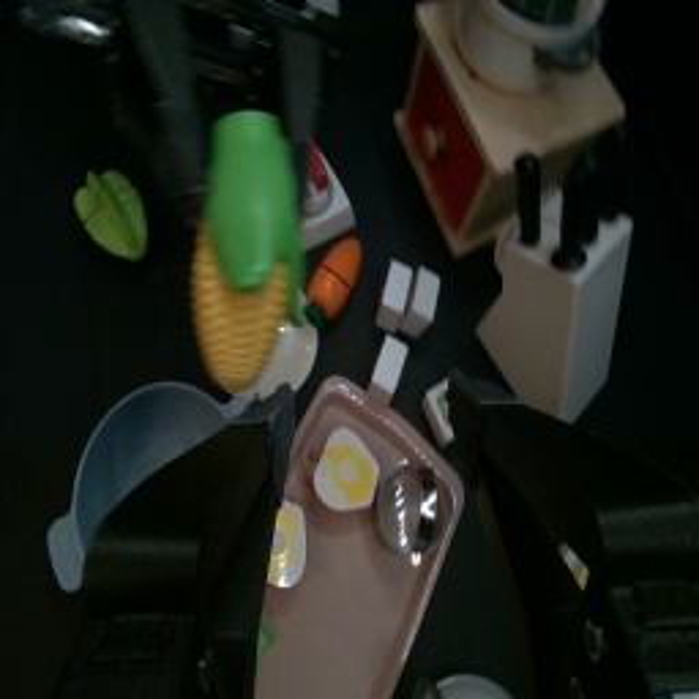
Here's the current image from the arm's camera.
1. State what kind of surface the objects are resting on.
A dark, black surface.
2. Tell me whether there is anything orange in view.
Yes, a toy carrot.
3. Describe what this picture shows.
A dim view from a robot's gripper shows toy food, a tray, a knife block and a small wooden box with a red front, while another gripper holds up a toy corn cob.
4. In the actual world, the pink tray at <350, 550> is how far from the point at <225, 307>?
approx. 9.7 inches
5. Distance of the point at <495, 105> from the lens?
approx. 12.1 inches
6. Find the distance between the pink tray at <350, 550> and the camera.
approx. 13.3 inches
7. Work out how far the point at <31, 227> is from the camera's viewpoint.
approx. 14.9 inches
